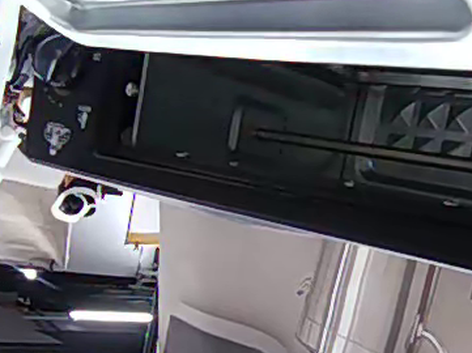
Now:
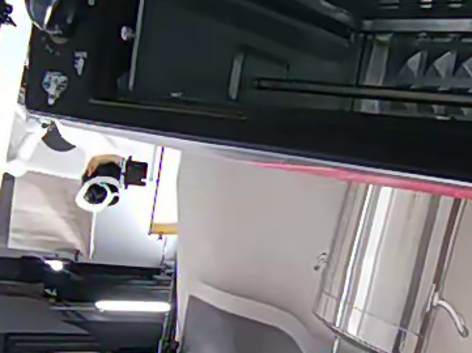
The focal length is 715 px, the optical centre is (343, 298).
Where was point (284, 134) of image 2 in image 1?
[290, 204]
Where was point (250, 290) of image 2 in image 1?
[232, 313]
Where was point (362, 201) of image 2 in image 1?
hidden
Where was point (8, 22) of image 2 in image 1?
out of view
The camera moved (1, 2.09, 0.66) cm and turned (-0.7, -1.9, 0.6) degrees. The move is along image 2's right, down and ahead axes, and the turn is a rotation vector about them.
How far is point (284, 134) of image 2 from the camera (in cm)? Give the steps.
Match in image 1: (290, 204)
Lens distortion: small
Without the rotation = (290, 204) rotated by (0.7, 1.9, -0.6) degrees = (313, 196)
Parallax in y = 196 - 134 = 62 px
Pixels from centre = 196 - 298 = -102 px
Depth = (focal length × move down - pixels from centre × move ahead) / parallax = (715 × 2.09 - (-102) × 0.66) / 62 = (1494.35 - (-67.32)) / 62 = 1561.67 / 62 = 25.2 cm
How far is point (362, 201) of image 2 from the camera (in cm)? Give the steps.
Match in image 1: hidden, so can't triangulate
Depth ≈ 76.3 cm
